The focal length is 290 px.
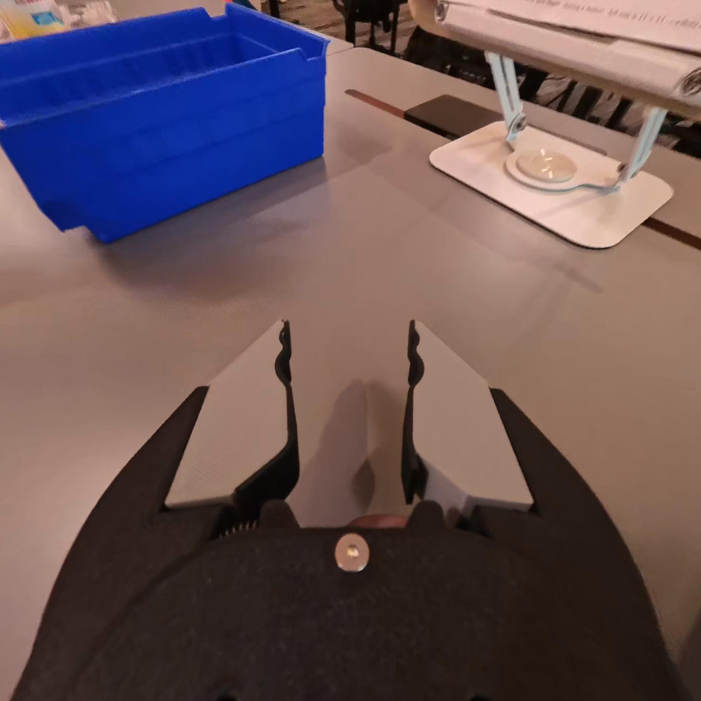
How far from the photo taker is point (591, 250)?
0.274 meters

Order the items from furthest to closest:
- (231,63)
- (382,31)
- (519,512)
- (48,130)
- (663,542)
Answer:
(382,31), (231,63), (48,130), (663,542), (519,512)

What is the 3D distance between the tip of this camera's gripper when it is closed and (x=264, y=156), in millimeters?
277

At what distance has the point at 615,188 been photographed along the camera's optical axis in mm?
315

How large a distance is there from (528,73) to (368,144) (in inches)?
84.39

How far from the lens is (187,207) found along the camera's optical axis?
309 mm

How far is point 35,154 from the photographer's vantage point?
0.694ft

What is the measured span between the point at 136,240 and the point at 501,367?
1.154 ft

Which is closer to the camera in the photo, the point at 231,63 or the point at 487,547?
the point at 487,547

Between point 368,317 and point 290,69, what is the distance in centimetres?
25.0

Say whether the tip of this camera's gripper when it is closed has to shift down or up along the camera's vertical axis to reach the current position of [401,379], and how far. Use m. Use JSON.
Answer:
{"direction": "down", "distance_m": 0.035}

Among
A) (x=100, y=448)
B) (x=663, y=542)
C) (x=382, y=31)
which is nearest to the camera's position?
(x=663, y=542)

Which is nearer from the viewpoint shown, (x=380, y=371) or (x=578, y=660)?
(x=578, y=660)

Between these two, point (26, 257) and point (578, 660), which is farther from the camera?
point (26, 257)

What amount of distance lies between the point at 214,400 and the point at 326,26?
486.6cm

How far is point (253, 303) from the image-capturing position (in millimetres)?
246

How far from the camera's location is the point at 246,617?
0.043 meters

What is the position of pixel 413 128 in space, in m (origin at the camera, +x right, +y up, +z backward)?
(0.087, 0.307, -0.407)

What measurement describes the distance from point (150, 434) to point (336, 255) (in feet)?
0.668

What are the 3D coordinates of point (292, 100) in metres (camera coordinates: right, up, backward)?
(-0.059, 0.253, -0.298)

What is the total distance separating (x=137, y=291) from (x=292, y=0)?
5867 mm

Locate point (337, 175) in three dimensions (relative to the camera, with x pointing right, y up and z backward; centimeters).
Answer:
(-1.5, 20.6, -34.7)

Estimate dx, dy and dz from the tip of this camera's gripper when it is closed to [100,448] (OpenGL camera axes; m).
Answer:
(-0.157, -0.076, -0.033)

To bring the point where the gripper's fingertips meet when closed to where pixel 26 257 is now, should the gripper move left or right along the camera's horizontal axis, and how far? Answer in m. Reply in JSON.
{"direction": "left", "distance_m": 0.308}

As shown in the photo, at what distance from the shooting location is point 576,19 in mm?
190

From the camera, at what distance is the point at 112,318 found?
24.0 centimetres

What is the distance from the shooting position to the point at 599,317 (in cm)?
23.3
